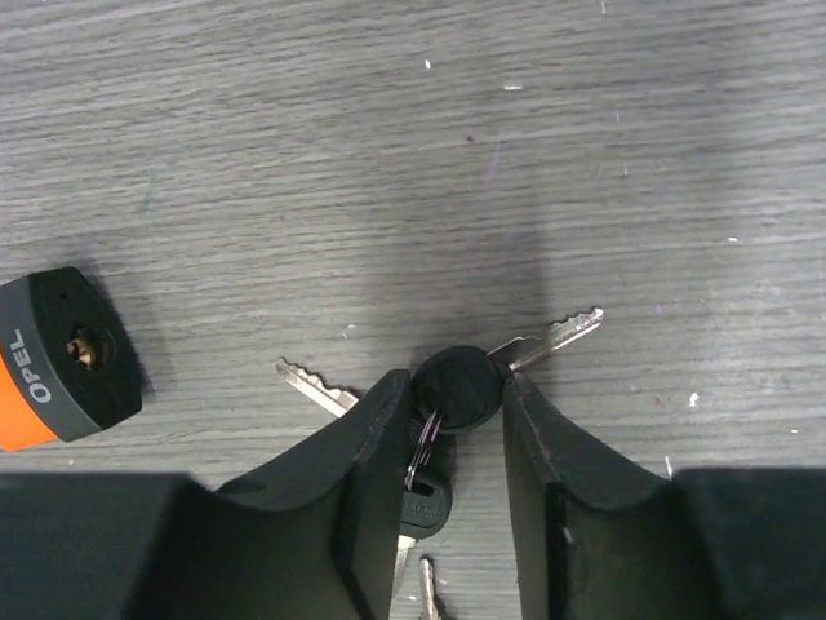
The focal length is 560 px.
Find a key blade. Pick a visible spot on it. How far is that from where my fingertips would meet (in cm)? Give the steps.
Where the fingertips would meet: at (454, 385), depth ~ 14.9 cm
Key blade: at (527, 348), depth ~ 14.8 cm
Forward = object depth - fingertip depth = 14.8 - 14.9 = -0.1 cm
Right of the fingertips ~ 1.9 cm
Down from the fingertips ~ -1.0 cm
Distance = sqrt(forward**2 + right**2 + down**2) = sqrt((-0.1)**2 + 1.9**2 + (-1.0)**2) = 2.1 cm
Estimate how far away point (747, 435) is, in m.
0.145
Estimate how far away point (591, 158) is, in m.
0.135
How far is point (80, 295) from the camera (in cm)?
15.5
